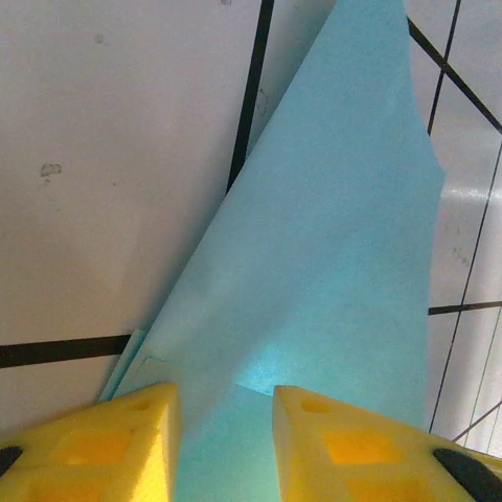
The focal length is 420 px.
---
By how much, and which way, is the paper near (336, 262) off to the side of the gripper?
Right 3.5 centimetres
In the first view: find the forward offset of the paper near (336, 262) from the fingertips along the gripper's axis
Approx. 4.5 centimetres
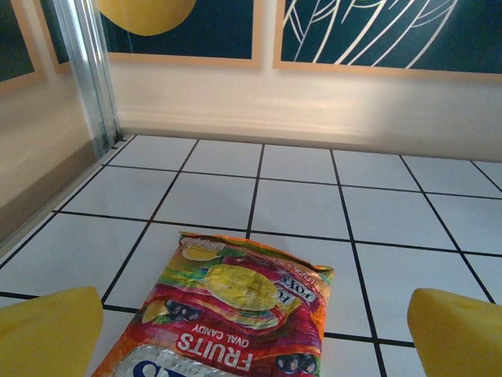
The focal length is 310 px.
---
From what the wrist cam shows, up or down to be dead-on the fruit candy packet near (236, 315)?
Down
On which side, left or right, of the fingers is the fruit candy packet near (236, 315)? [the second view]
Left
